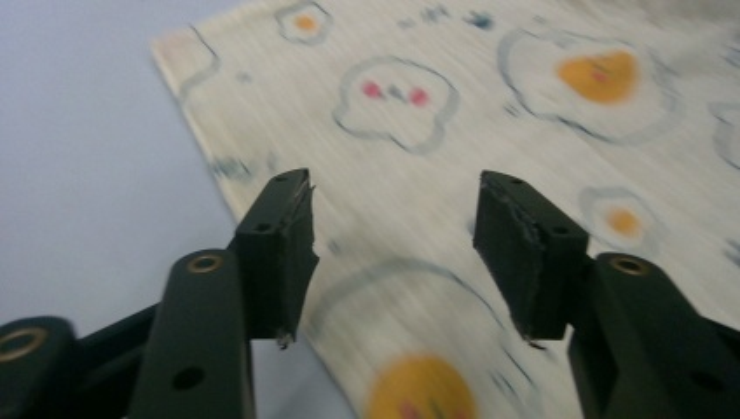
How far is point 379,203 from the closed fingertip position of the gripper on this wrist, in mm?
39

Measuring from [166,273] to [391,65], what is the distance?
5.32 inches

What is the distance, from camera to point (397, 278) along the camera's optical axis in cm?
13.7

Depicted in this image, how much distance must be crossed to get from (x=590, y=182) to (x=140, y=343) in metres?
0.167

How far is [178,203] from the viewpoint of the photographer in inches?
5.72

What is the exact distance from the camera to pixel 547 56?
194 mm

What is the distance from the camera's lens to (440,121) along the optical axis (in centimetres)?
17.1

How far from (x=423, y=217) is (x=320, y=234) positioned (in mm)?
40

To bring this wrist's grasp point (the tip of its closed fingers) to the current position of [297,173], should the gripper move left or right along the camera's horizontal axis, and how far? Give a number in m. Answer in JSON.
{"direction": "left", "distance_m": 0.030}

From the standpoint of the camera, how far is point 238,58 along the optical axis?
0.183m

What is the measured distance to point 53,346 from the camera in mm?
57

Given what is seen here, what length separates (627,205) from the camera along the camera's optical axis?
155 mm

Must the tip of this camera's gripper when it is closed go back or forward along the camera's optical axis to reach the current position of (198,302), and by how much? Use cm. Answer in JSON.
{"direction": "back", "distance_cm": 4.8}

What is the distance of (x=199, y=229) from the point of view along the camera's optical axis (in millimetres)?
141

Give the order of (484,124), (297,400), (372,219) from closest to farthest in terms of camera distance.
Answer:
(297,400) → (372,219) → (484,124)

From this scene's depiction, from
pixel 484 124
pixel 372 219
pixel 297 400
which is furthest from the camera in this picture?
pixel 484 124

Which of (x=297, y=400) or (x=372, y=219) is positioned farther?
(x=372, y=219)

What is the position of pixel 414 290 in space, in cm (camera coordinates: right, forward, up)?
(1.6, 13.5, -2.9)

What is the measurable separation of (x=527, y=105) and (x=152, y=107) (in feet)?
0.560

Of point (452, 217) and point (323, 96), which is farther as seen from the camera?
point (323, 96)

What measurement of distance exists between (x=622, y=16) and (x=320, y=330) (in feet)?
0.766

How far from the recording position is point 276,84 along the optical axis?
6.94 inches

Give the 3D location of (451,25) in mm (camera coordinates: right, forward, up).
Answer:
(43, 202, 99)

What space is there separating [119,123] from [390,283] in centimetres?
13.3

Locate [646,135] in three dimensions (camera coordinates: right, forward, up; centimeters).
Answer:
(12.7, 17.3, 3.4)

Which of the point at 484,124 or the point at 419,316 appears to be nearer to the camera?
the point at 419,316

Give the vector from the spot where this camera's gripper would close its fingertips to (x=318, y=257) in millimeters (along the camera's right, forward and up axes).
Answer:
(-29, 27, -15)
